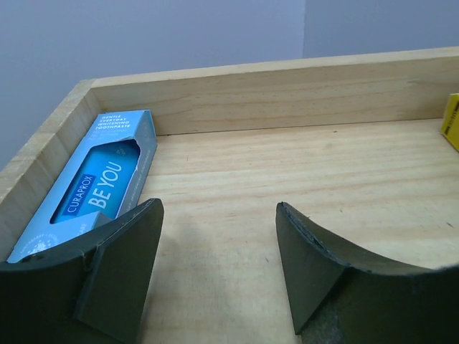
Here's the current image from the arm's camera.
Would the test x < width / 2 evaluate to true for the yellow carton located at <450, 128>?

no

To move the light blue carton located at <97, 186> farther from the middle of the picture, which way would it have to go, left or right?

left

